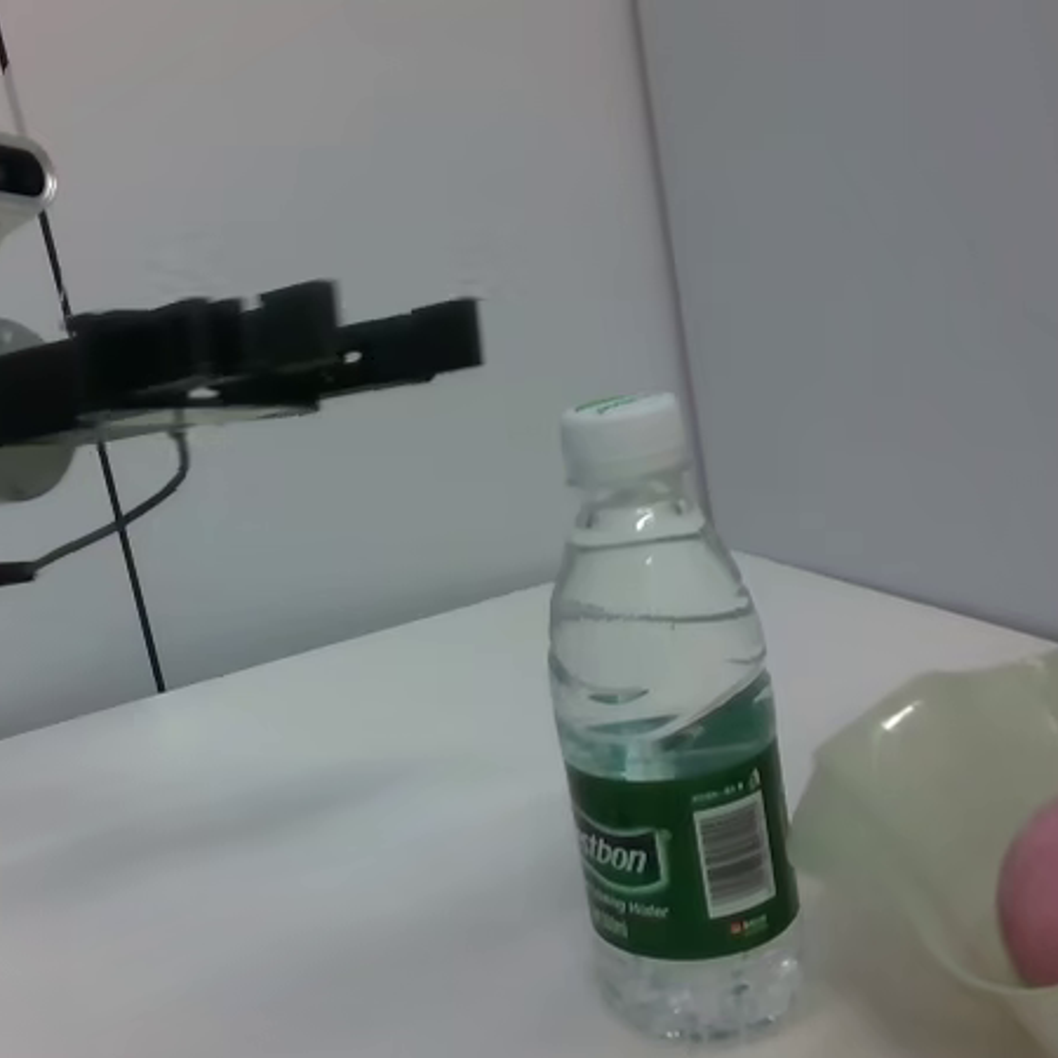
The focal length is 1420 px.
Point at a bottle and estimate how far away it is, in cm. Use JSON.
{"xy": [671, 755], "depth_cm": 37.1}
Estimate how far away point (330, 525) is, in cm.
83.8
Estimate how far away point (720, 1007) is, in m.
0.389
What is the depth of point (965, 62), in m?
0.594
